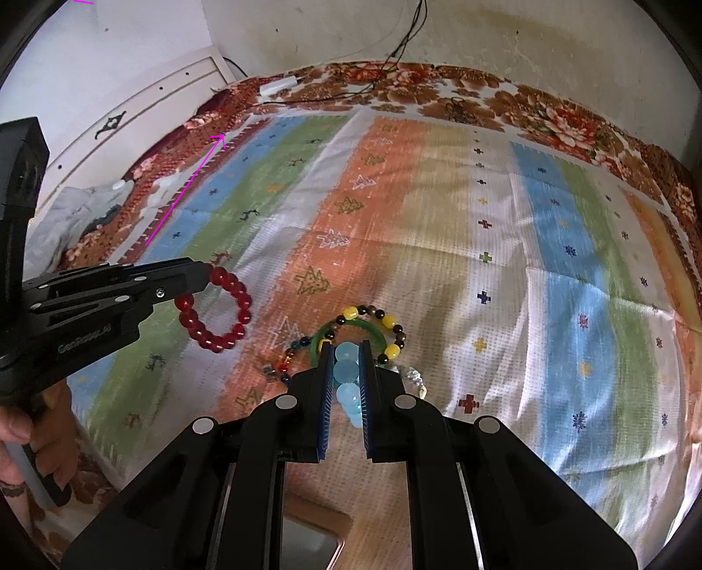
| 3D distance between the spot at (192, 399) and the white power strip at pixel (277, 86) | 100.9 centimetres |
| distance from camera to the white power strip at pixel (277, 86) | 75.8 centimetres |
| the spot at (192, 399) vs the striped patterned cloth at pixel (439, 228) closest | the spot at (192, 399) |
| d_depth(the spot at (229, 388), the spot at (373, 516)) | 7.6 centimetres |
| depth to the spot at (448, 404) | 21.2 centimetres |
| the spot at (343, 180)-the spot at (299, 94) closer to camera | the spot at (343, 180) |
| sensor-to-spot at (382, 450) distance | 6.6 centimetres |
